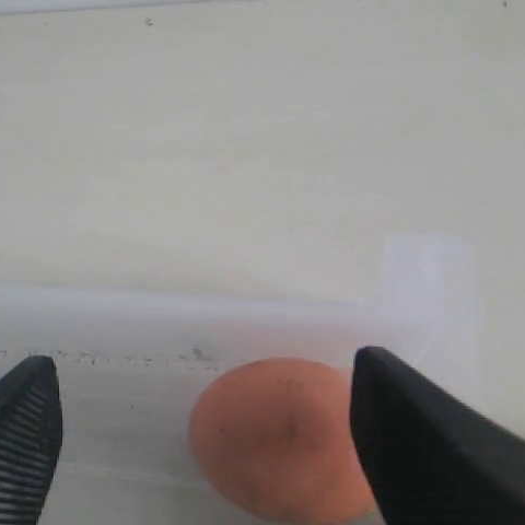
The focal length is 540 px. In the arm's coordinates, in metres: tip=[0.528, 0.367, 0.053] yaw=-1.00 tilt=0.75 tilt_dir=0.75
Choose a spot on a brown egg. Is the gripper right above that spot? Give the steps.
Brown egg: at (270, 438)
Where the gripper would land: (220, 408)
Offset right in the picture ≈ 0.014 m
Offset up in the picture ≈ -0.008 m
Picture right, in the arm's axes = (cos(yaw), sin(yaw)) = (cos(-1.00), sin(-1.00)) = (0.540, -0.841)
Picture up, in the arm's axes = (-sin(yaw), cos(yaw)) = (0.841, 0.540)
Move = offset right * picture right + offset up * picture up = 0.014 * (0.540, -0.841) + (-0.008) * (0.841, 0.540) = (0.001, -0.016) m
Target = tip + move = (0.528, 0.367) + (0.001, -0.016) = (0.529, 0.351) m
Distance to move = sqrt(0.001^2 + (-0.016)^2) = 0.016 m
Lined up (within 0.02 m)? 0.016 < 0.02, so yes
